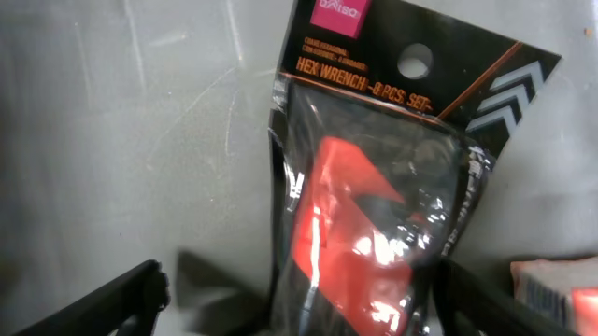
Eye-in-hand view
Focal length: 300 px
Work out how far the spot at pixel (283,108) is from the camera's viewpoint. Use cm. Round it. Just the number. 10
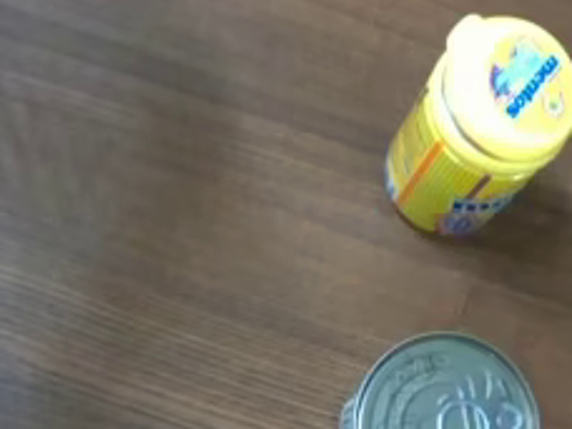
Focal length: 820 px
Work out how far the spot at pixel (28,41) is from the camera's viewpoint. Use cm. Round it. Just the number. 38
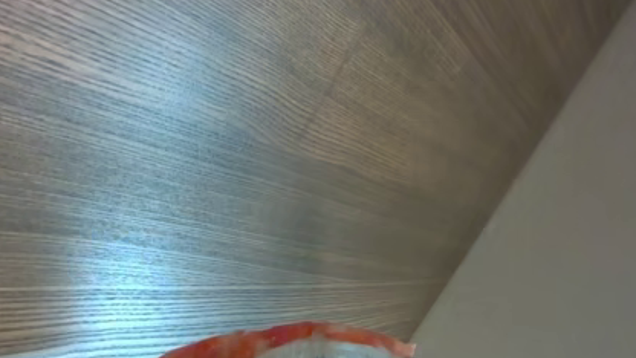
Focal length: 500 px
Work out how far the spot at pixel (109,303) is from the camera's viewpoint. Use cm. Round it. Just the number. 30
